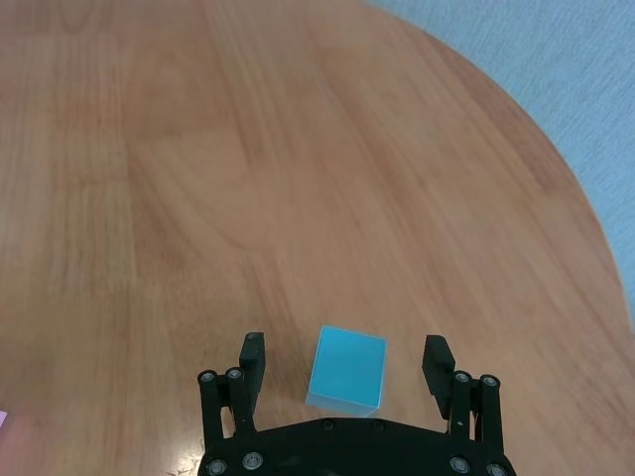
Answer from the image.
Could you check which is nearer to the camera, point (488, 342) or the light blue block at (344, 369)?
light blue block at (344, 369)
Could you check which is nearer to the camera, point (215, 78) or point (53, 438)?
point (53, 438)
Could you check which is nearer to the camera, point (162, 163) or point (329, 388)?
point (329, 388)
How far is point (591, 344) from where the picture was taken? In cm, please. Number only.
21.8
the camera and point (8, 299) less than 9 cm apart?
No.
